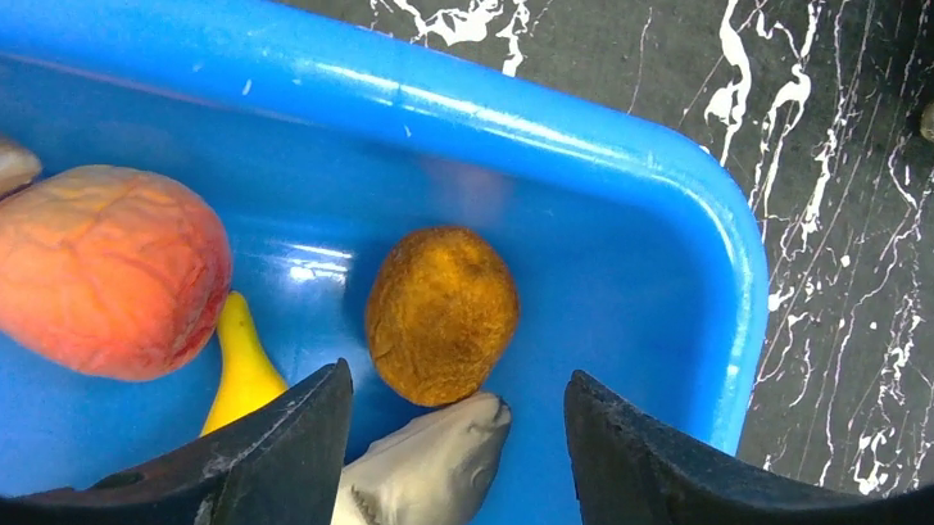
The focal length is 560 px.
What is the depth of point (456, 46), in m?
0.224
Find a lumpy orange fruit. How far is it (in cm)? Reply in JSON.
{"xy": [93, 259], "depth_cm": 13.4}
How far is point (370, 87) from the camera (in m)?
0.094
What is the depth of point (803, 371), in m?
0.313
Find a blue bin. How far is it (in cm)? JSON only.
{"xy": [409, 125], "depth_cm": 9.9}
